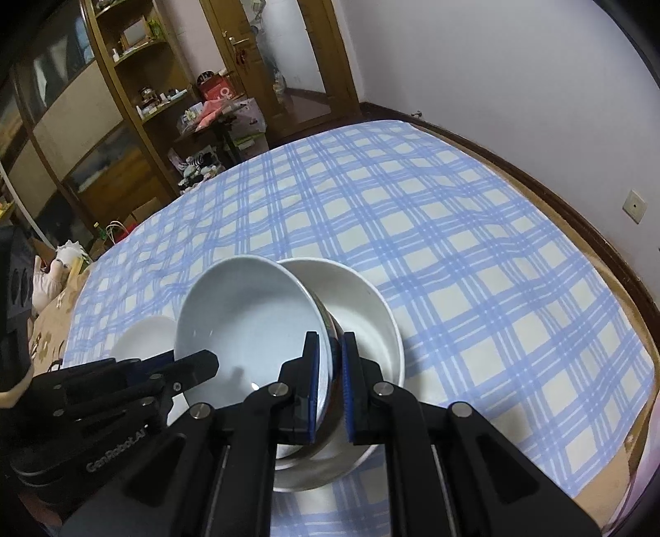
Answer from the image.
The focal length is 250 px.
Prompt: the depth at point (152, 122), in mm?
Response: Around 1009 mm.

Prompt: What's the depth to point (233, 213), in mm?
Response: Around 366 mm.

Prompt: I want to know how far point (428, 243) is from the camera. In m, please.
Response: Around 0.235 m.

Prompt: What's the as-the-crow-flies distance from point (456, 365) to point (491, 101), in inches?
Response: 46.6 in

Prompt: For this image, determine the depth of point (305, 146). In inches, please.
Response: About 18.0 in.

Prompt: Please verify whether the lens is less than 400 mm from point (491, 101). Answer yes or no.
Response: No.

